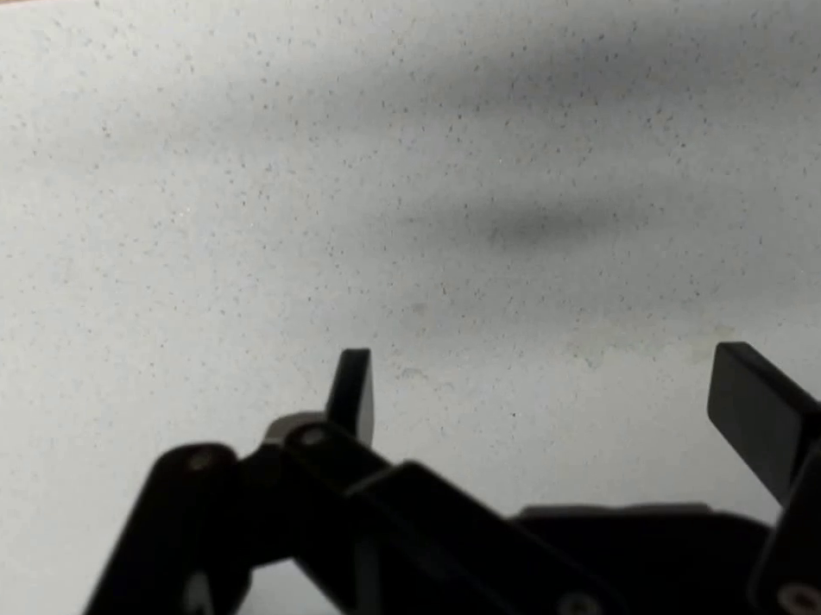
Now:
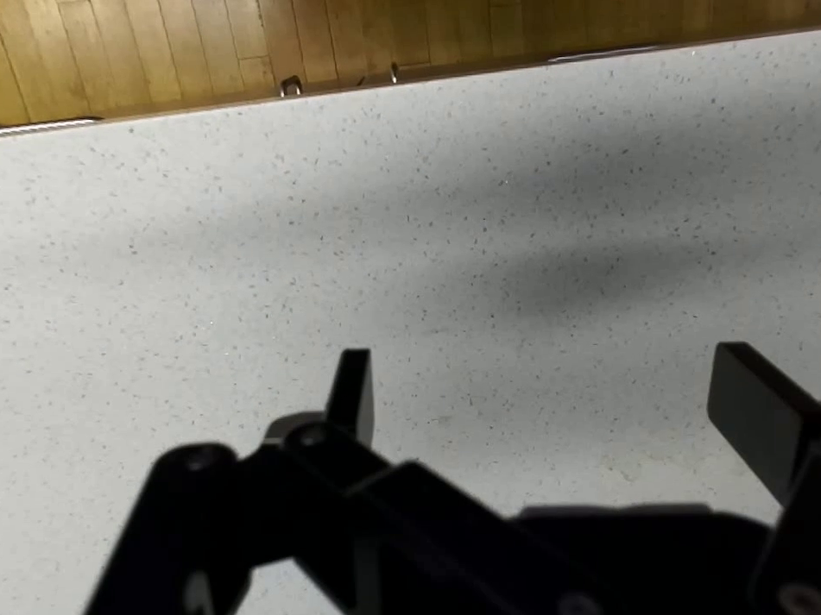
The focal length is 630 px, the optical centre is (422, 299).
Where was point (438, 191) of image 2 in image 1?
[414, 75]
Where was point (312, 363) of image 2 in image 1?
[289, 250]
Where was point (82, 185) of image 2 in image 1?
[50, 62]
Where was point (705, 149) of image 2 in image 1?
[681, 37]
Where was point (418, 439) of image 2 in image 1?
[393, 326]
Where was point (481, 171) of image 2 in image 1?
[456, 55]
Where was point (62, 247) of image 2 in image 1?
[34, 128]
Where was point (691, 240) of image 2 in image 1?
[662, 131]
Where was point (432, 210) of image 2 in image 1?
[407, 95]
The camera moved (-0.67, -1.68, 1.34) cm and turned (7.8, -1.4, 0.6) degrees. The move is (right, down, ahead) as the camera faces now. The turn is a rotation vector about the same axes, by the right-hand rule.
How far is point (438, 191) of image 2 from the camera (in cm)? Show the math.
In image 1: (414, 75)
Lens distortion: small
With the camera's turn undone = (414, 75) rotated by (-7.8, 1.4, -0.6) degrees = (428, 168)
Disparity in y = 168 - 191 = -23 px
Pixels from centre = 168 - 299 = -131 px
Depth = (focal length * move down - pixels from centre * move ahead) / disparity = (630 * (-1.68) - (-131) * 1.34) / (-23) = (-1058.4 - (-175.54)) / (-23) = -882.86 / (-23) = 38.4 cm
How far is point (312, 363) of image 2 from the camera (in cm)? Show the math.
In image 1: (289, 250)
Lens distortion: small
With the camera's turn undone = (289, 250) rotated by (-7.8, 1.4, -0.6) degrees = (305, 337)
Disparity in y = 337 - 363 = -26 px
Pixels from centre = 337 - 299 = 38 px
Depth = (focal length * move down - pixels from centre * move ahead) / disparity = (630 * (-1.68) - 38 * 1.34) / (-26) = (-1058.4 - 50.92) / (-26) = -1109.32 / (-26) = 42.7 cm
